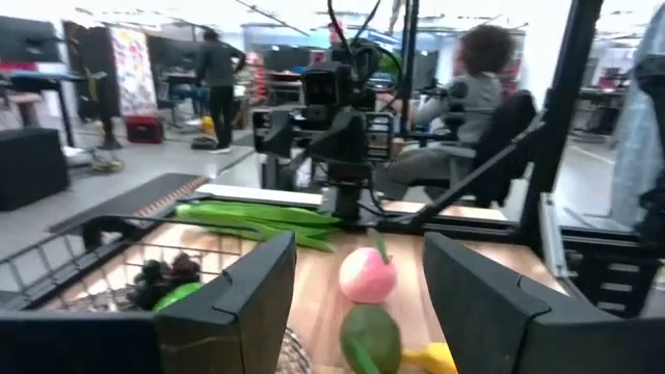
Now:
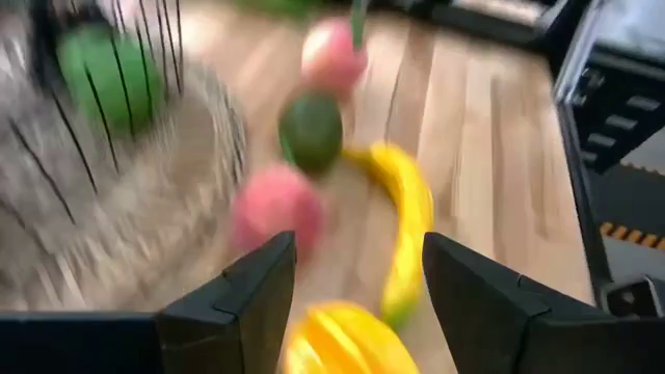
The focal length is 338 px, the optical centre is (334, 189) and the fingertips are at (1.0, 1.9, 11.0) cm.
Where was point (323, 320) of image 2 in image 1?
out of view
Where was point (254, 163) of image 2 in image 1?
out of view
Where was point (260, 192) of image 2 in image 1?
out of view
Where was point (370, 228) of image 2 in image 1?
out of view
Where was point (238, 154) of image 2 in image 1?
[303, 369]
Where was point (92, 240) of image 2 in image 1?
out of view
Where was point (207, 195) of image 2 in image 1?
out of view
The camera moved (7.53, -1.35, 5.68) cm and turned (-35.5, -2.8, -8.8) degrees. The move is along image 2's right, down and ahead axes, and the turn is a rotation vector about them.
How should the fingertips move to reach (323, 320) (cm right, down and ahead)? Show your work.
In image 1: out of view, so can't triangulate
Depth ≈ 22.1 cm
Right of the camera = (x - centre x) · depth / focal length = (323 - 334) · 22.1 / 338 = -0.7 cm
Down from the camera = (y - centre y) · depth / focal length = (320 - 189) · 22.1 / 338 = 8.6 cm
From the fingertips = (right, down, depth) - fingertips = (-0.7, 8.6, 22.1) - (1.0, 1.9, 11.0) = (-1.7, 6.7, 11.1) cm
Between the fingers? no
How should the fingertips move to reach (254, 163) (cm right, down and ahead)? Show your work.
In image 1: out of view, so can't triangulate
Depth ≈ 34.5 cm
Right of the camera = (x - centre x) · depth / focal length = (254 - 334) · 34.5 / 338 = -8.2 cm
Down from the camera = (y - centre y) · depth / focal length = (163 - 189) · 34.5 / 338 = -2.7 cm
From the fingertips = (right, down, depth) - fingertips = (-8.2, -2.7, 34.5) - (1.0, 1.9, 11.0) = (-9.2, -4.6, 23.5) cm
Between the fingers? no
